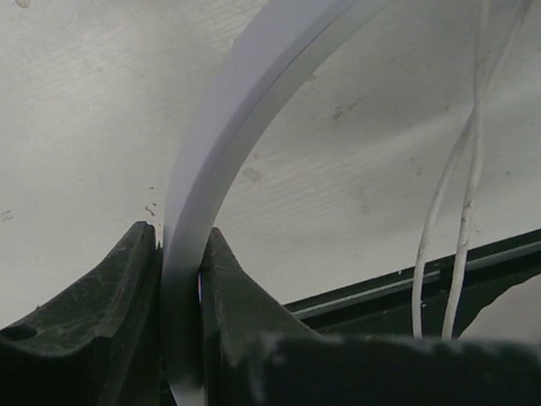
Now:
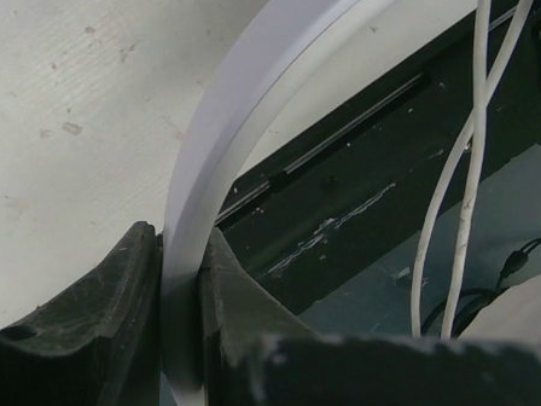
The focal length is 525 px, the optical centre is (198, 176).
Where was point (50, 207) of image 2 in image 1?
hidden
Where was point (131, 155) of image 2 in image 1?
[304, 216]
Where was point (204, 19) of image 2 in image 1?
[447, 93]
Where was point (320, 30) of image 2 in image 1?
moved
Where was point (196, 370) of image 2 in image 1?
on the gripper
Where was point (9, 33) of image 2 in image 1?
[220, 61]
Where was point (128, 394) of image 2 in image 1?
on the gripper
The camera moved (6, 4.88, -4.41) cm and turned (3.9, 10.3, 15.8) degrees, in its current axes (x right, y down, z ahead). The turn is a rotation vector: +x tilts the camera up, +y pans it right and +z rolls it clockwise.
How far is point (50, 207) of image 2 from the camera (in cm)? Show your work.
Match in image 1: hidden, so can't triangulate
Depth by eye ~ 35.7 cm
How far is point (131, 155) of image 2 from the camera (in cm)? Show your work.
Match in image 1: (304, 216)
Lens distortion: small
Corrected for the turn = (304, 216) rotated by (-3.9, -10.3, -15.8) degrees = (221, 233)
Parallax in x = 221 - 131 = 90 px
Pixels from centre = 221 - 198 = 23 px
Depth = (focal length * move right - pixels from centre * move ahead) / parallax = (525 * 6 - 23 * (-4.41)) / 90 = (3150 - (-101.43)) / 90 = 3251.43 / 90 = 36.1 cm
